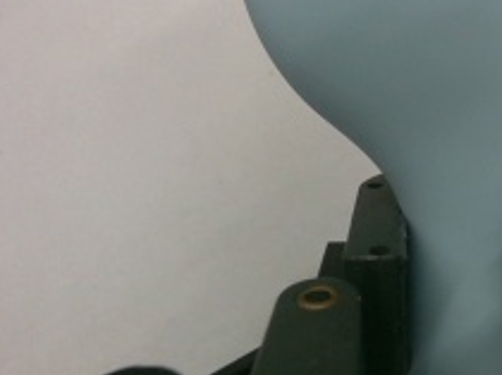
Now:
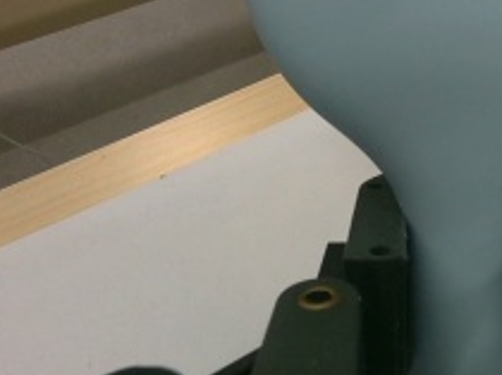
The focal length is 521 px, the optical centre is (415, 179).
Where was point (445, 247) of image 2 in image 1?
moved
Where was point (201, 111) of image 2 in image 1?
out of view
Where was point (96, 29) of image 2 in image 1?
out of view
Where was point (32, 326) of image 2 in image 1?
out of view
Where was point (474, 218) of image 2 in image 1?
moved
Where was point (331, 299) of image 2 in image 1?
on the gripper
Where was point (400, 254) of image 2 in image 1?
on the gripper
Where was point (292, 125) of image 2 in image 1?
out of view
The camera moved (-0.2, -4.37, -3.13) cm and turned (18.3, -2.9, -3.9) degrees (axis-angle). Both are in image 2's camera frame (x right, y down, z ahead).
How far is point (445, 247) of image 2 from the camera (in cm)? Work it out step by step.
Match in image 1: it moved, so can't triangulate
Depth by eye ≈ 8.7 cm
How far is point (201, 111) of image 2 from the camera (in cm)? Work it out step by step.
Match in image 1: out of view, so can't triangulate
Depth by eye ≈ 43.4 cm
